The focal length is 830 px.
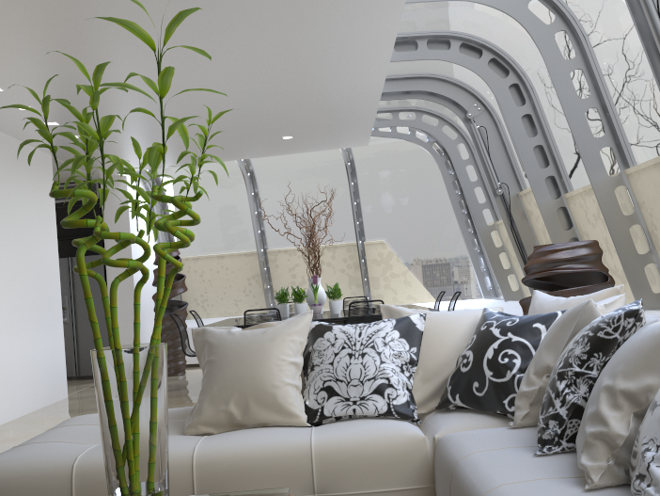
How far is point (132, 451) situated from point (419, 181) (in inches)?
406

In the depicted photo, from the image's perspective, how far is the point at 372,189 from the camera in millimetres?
12422

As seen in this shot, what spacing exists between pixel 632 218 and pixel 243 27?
10.0 ft

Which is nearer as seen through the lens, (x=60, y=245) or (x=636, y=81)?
(x=636, y=81)

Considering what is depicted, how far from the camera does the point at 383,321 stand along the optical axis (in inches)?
148

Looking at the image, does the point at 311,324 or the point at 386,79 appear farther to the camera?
the point at 386,79

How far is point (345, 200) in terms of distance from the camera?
41.2 feet

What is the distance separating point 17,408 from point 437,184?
6501mm

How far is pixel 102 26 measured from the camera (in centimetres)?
565

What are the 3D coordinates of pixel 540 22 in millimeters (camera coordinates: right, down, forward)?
(1499, -1608, 5914)

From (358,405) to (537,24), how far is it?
3560 mm

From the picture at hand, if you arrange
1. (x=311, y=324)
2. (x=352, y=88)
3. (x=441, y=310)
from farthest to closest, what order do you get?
(x=441, y=310) > (x=352, y=88) > (x=311, y=324)

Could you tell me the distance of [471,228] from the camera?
12187mm

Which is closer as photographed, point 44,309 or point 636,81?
point 636,81

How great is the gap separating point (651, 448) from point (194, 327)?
38.0ft

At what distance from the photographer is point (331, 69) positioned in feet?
23.3

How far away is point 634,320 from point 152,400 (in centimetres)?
141

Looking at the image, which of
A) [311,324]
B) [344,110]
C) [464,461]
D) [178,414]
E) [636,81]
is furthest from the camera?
[344,110]

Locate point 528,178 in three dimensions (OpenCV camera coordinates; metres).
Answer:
(1.78, -0.62, 7.40)

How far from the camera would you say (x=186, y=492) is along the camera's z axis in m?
3.20

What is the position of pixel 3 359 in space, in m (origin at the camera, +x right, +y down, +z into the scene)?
(-3.17, 1.08, 8.26)

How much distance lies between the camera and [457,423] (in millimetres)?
3310

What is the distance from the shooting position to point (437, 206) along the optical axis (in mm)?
12273
